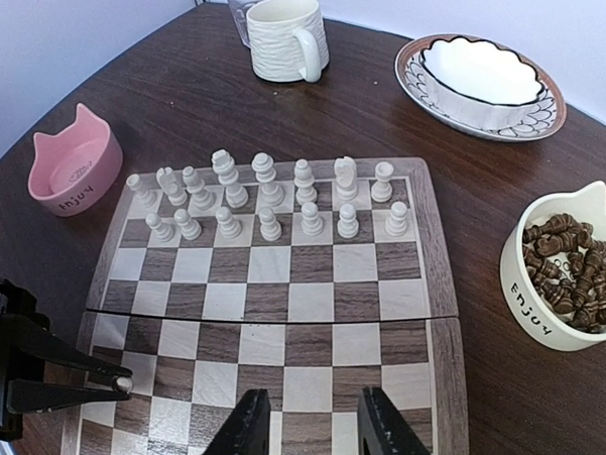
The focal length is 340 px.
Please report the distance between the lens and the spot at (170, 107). 41.0 cm
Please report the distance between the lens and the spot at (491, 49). 33.0 cm
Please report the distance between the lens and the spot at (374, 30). 46.4 cm
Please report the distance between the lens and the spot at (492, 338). 21.8 cm
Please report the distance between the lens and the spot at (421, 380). 19.0 cm
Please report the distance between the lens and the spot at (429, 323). 20.8 cm
